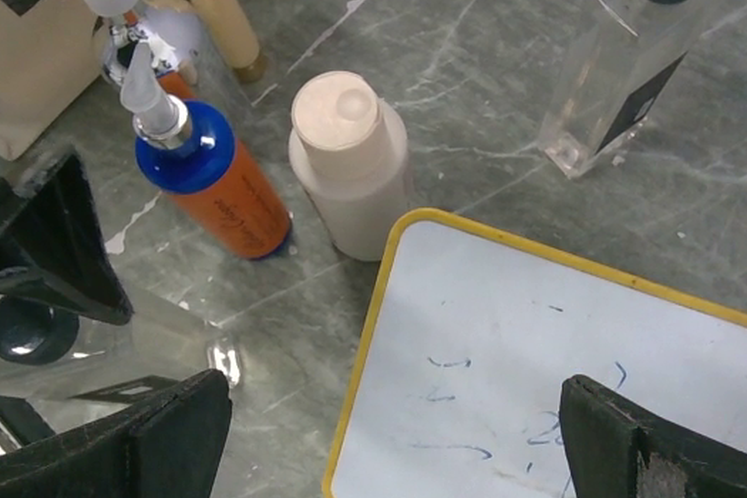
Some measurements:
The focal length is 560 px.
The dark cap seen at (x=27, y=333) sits 19.7 centimeters from the gripper's fingertips.
